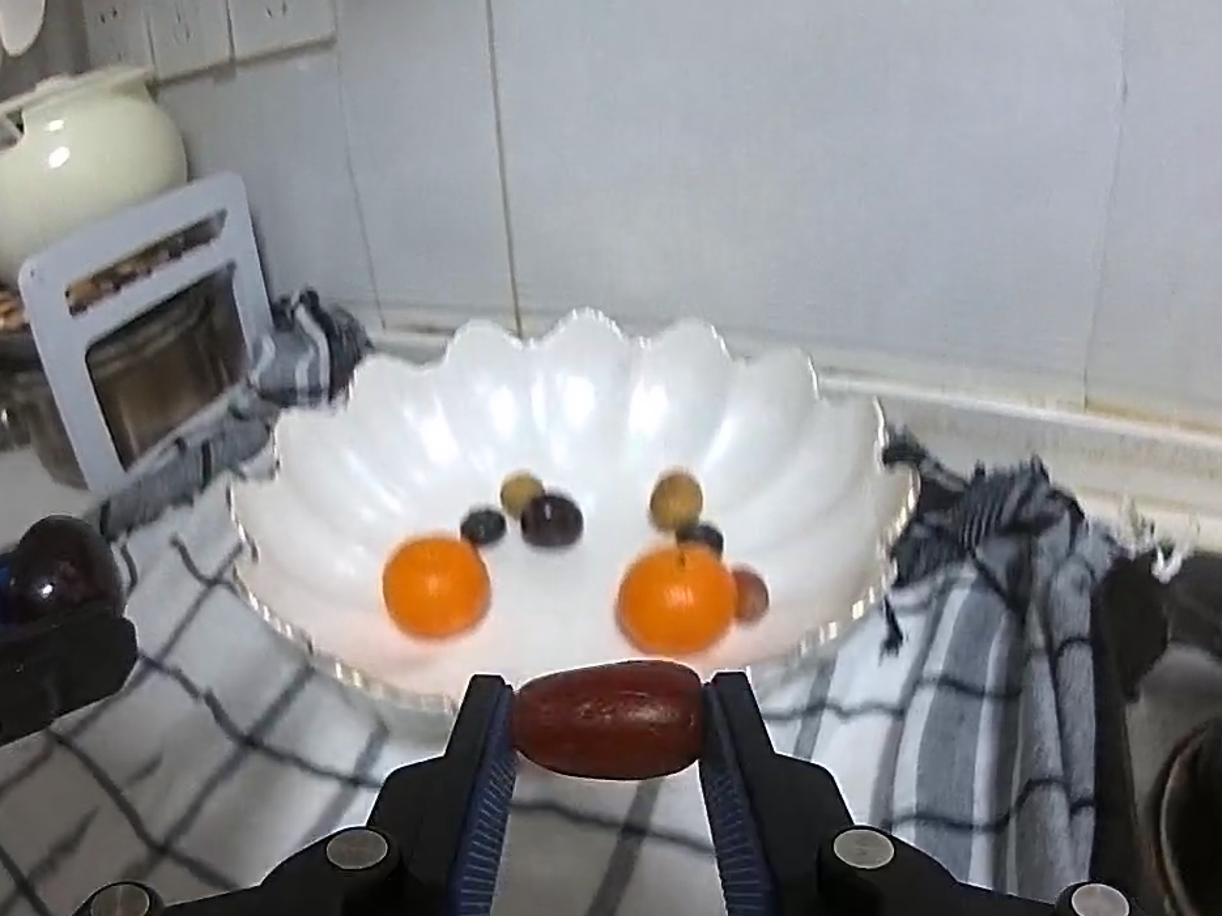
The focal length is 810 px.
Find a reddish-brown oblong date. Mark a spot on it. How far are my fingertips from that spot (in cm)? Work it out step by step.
Where the fingertips would meet: pixel (614, 700), depth ≈ 12.9 cm
Reddish-brown oblong date: pixel (634, 715), depth ≈ 11.6 cm
Ahead = object depth - fingertip depth = 11.6 - 12.9 = -1.3 cm
Right of the fingertips ≈ 0.3 cm
Down from the fingertips ≈ -0.1 cm
Straight-line distance = √(ahead² + right² + down²) = √((-1.3)² + 0.3² + (-0.1)²) = 1.3 cm
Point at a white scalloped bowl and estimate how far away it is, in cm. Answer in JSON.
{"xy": [597, 409], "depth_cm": 43.8}
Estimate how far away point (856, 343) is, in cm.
42.8
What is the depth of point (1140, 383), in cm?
37.6
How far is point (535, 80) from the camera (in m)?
0.405
